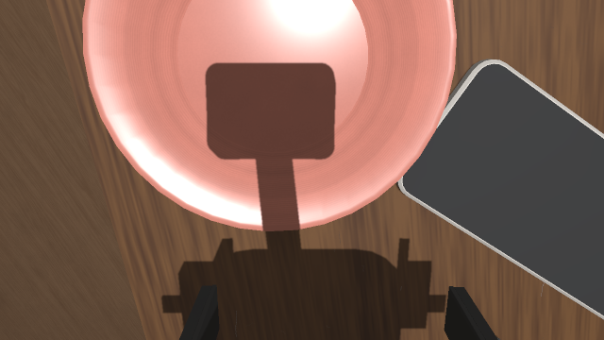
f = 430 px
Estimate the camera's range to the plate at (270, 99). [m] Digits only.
0.204
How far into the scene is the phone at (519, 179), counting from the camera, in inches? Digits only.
8.4
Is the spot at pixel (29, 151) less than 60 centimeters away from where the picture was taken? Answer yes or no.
No
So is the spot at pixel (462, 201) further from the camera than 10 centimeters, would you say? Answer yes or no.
Yes
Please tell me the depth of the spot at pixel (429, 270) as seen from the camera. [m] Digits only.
0.237
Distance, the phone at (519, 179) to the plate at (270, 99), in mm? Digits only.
130
